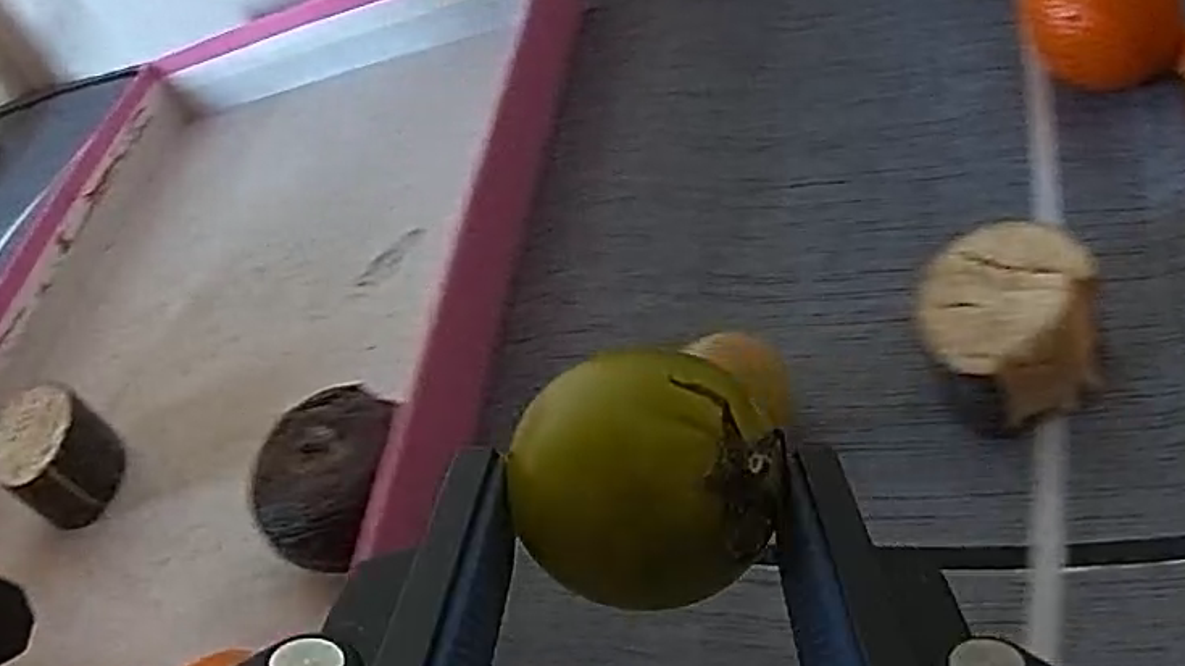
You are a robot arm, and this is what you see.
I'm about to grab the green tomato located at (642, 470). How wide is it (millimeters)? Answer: 31 mm
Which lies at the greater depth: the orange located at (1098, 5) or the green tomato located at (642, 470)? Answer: The orange
